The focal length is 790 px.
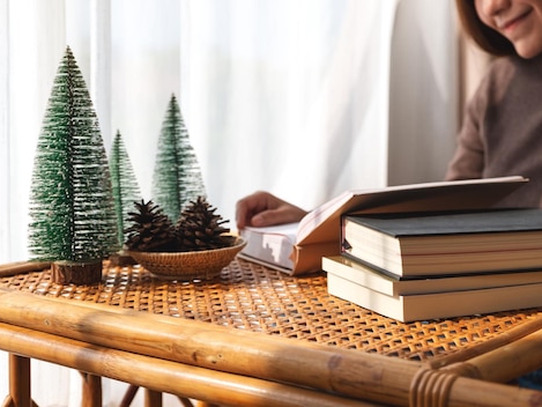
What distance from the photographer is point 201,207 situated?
37.3 inches

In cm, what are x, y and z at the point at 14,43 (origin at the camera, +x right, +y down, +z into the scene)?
(-36, -22, 111)

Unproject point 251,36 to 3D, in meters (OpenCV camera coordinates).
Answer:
(-0.04, -0.30, 1.42)

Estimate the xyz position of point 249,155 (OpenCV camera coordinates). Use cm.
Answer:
(-4, -9, 144)

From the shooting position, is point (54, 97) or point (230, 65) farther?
point (230, 65)

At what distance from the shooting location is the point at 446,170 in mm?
1691

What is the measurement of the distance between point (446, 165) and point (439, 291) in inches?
38.9

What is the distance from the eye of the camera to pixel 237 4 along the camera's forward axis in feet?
4.56

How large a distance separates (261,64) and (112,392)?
0.63 meters

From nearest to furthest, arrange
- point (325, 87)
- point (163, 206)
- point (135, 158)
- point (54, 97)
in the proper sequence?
point (54, 97) → point (163, 206) → point (135, 158) → point (325, 87)

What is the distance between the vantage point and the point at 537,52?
4.27 feet

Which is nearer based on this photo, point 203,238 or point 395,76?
point 203,238

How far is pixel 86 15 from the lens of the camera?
1.17 metres

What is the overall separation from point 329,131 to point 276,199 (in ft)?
1.29

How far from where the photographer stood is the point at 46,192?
867 millimetres

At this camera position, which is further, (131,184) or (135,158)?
(135,158)

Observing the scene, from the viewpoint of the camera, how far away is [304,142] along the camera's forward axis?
4.96ft

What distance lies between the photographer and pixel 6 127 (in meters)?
1.08

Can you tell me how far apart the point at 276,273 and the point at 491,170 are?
59 cm

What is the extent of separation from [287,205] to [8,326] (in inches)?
18.7

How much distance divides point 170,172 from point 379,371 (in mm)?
565

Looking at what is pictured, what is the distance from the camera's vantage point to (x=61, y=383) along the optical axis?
47.0 inches

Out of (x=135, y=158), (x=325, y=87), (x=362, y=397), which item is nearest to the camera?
(x=362, y=397)
